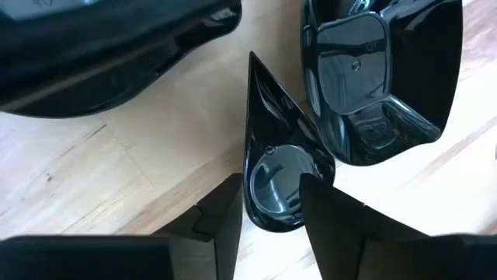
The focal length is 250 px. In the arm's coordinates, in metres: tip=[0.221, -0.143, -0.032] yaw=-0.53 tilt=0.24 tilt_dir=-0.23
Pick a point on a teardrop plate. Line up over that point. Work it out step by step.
Teardrop plate: at (273, 173)
Where the gripper would land: (273, 186)
Error right in the image: about 0.001 m
Error up in the image: about 0.006 m
Image right, in the arm's axes = (cos(yaw), sin(yaw)) = (cos(-0.53), sin(-0.53)) = (0.863, -0.506)
Image up, in the arm's axes = (-sin(yaw), cos(yaw)) = (0.506, 0.863)
Move = error right * image right + error up * image up = 0.001 * (0.863, -0.506) + 0.006 * (0.506, 0.863) = (0.004, 0.005) m
Target = tip + move = (0.221, -0.143) + (0.004, 0.005) = (0.225, -0.138) m
Length of the move = sqrt(0.004^2 + 0.005^2) = 0.006 m
Lined up to begin with (within 0.02 m)? 0.006 < 0.02, so yes
